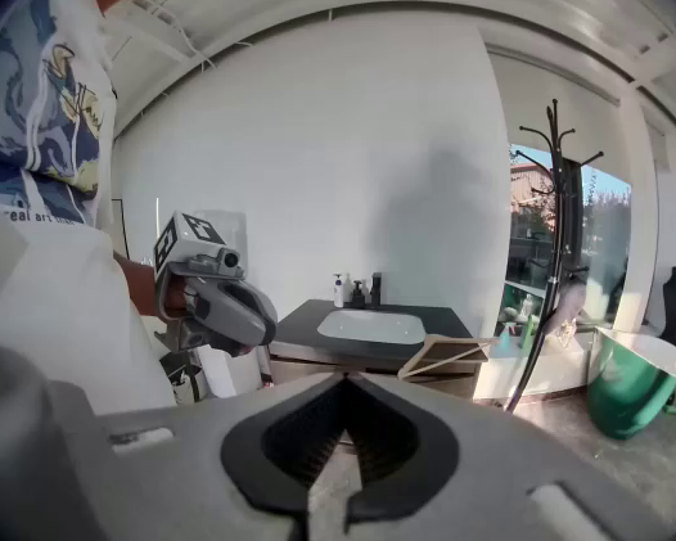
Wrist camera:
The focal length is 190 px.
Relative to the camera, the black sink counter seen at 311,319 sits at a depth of 86.1 cm.
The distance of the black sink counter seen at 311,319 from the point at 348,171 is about 74.9 cm.
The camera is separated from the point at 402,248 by 93.1 cm.
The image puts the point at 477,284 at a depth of 85.9 cm.
